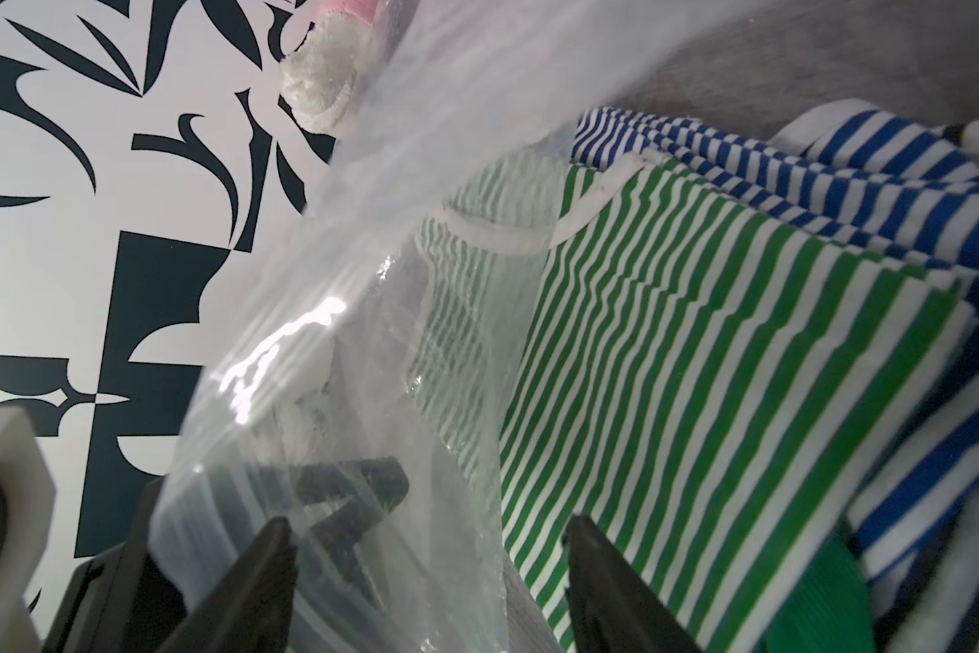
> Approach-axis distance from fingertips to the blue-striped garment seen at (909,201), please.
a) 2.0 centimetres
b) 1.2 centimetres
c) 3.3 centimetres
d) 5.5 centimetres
d
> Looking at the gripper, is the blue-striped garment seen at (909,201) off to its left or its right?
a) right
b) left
a
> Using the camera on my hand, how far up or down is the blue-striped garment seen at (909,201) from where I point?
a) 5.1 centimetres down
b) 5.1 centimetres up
b
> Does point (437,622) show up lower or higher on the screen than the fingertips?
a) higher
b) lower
b
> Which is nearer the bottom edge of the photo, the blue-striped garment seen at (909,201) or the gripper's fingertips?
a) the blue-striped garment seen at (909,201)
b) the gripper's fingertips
b
